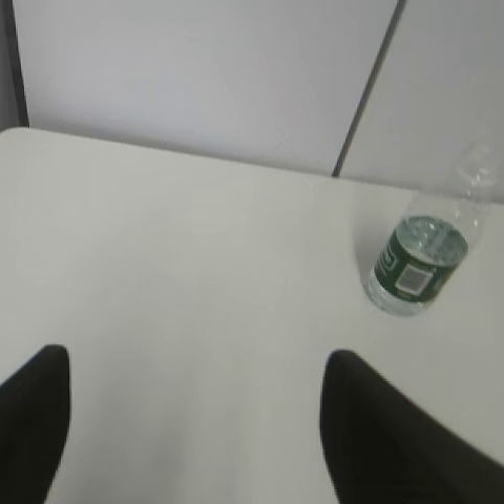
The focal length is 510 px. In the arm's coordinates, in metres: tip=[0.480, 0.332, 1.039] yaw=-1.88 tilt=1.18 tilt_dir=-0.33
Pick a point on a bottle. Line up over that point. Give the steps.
Bottle: at (424, 253)
Going straight down, the gripper lands: below the image
Offset right in the image ≈ 0.201 m
Offset up in the image ≈ 0.243 m
Image right, in the arm's axes = (cos(yaw), sin(yaw)) = (cos(-1.88), sin(-1.88)) = (-0.304, -0.953)
Image up, in the arm's axes = (-sin(yaw), cos(yaw)) = (0.953, -0.304)
Move = offset right · image right + offset up · image up = 0.201 · (-0.304, -0.953) + 0.243 · (0.953, -0.304) = (0.170, -0.265) m
Target = tip + move = (0.480, 0.332) + (0.170, -0.265) = (0.650, 0.067) m
Distance to move = √(0.170² + (-0.265)²) = 0.315 m
Lined up before the move (within 0.02 m)? 0.315 ≥ 0.02, so no
